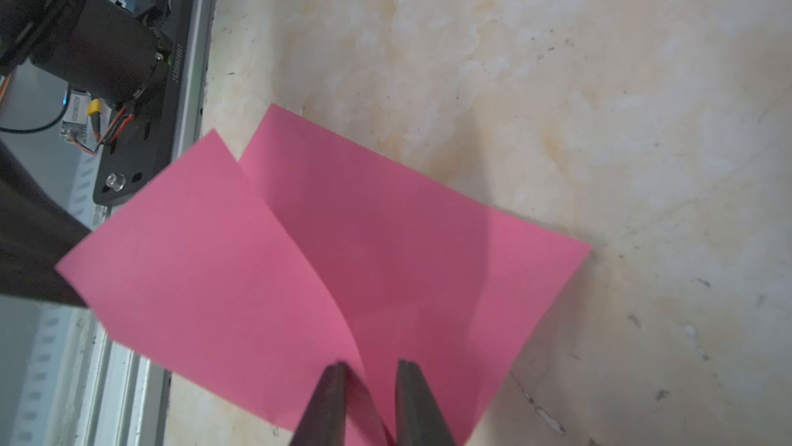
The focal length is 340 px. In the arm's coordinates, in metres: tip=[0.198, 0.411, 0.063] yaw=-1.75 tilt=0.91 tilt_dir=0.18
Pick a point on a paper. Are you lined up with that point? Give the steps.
Paper: at (438, 283)
Where the gripper would land, going straight down: (419, 355)
Offset right in the picture ≈ 0.009 m
Offset up in the picture ≈ 0.024 m
Picture right, in the arm's axes = (cos(yaw), sin(yaw)) = (cos(-1.75), sin(-1.75)) = (-0.178, -0.984)
Picture up, in the arm's axes = (-sin(yaw), cos(yaw)) = (0.984, -0.178)
Move = offset right * picture right + offset up * picture up = 0.009 * (-0.178, -0.984) + 0.024 * (0.984, -0.178) = (0.022, -0.013) m
Goal = tip + move = (0.198, 0.411) + (0.022, -0.013) = (0.220, 0.398) m
Length of the move = sqrt(0.022^2 + (-0.013)^2) = 0.026 m
Lined up (within 0.02 m)? 0.026 >= 0.02, so no
